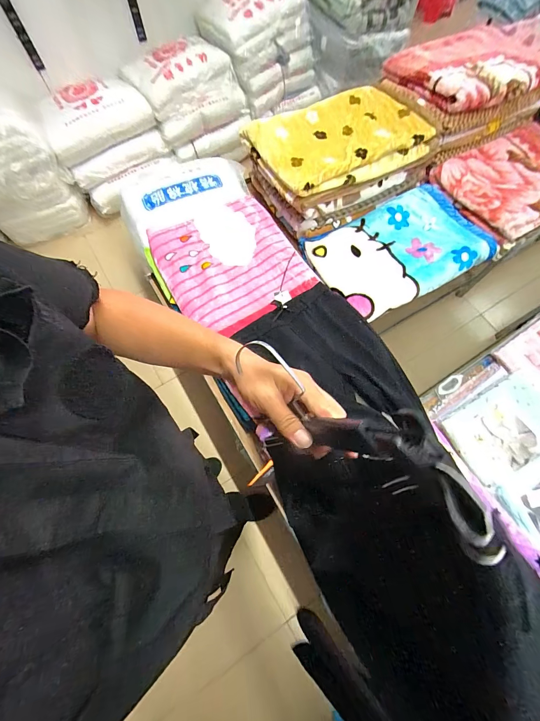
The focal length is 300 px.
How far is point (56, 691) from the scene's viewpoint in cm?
20.1

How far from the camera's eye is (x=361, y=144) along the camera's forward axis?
45.47 inches

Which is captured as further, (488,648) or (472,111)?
(472,111)

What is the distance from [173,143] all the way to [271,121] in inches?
40.77

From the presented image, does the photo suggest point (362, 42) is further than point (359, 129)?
Yes

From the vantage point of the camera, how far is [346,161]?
1.124 meters

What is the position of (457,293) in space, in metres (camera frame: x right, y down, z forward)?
(1.057, -0.376, 1.683)

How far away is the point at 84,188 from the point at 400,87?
181.6 centimetres

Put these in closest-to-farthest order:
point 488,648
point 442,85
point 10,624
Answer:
point 10,624 < point 488,648 < point 442,85

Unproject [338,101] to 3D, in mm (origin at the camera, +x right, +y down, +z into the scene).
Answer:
(283, -1065, 1233)

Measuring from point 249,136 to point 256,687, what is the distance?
212.5 centimetres

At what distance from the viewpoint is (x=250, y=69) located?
5.699 ft

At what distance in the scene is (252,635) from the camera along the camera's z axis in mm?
1210

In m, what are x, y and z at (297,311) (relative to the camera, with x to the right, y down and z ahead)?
(0.085, -0.152, 0.925)

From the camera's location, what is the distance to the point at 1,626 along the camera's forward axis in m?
0.186

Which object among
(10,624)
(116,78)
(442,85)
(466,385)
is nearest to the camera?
(10,624)

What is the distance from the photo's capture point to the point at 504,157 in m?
1.318

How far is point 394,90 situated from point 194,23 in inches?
48.30

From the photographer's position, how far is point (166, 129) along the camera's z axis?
1.888 metres

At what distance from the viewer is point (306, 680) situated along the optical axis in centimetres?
108.2

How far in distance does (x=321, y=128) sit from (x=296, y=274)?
0.671 m

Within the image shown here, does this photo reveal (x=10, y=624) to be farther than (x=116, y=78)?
No

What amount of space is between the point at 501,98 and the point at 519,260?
100.9 cm
